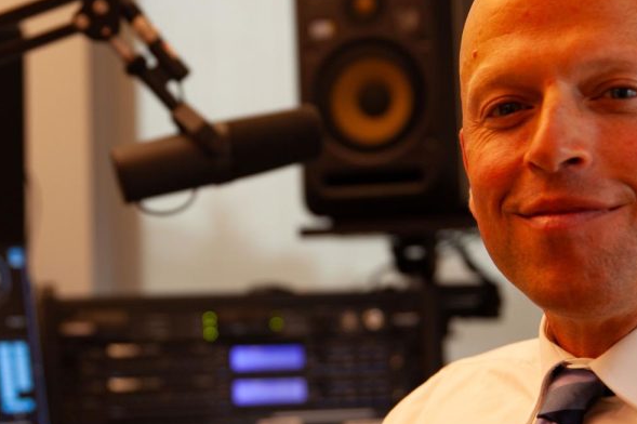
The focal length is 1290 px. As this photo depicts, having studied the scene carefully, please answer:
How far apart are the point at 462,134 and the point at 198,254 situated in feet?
6.04

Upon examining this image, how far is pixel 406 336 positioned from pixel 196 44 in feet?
3.89

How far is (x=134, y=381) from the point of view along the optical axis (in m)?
1.97

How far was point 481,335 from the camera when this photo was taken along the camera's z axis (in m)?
2.76

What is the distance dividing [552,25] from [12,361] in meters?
1.20

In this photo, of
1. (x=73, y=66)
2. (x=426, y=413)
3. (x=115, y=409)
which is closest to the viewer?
(x=426, y=413)

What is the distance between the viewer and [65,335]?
199 centimetres

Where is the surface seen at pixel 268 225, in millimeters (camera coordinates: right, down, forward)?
(-111, 30, 2895)

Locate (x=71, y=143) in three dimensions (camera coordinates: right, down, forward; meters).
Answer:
(-0.53, -0.15, 2.77)

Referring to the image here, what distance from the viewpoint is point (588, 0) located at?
3.33 ft

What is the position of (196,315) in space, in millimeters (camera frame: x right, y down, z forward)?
(-188, 159, 1989)

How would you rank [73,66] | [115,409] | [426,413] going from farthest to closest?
1. [73,66]
2. [115,409]
3. [426,413]

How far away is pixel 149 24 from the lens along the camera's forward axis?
138 cm

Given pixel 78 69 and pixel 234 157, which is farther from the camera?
pixel 78 69

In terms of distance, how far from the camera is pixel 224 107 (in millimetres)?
2926

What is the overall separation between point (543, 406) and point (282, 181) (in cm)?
187

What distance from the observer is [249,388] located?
6.47 feet

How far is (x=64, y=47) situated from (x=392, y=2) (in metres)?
0.97

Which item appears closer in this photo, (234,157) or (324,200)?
(234,157)

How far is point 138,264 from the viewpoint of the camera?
298 cm

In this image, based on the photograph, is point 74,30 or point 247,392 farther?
point 247,392

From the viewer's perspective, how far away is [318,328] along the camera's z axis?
2002 millimetres

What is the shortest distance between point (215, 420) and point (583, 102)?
1.09 metres
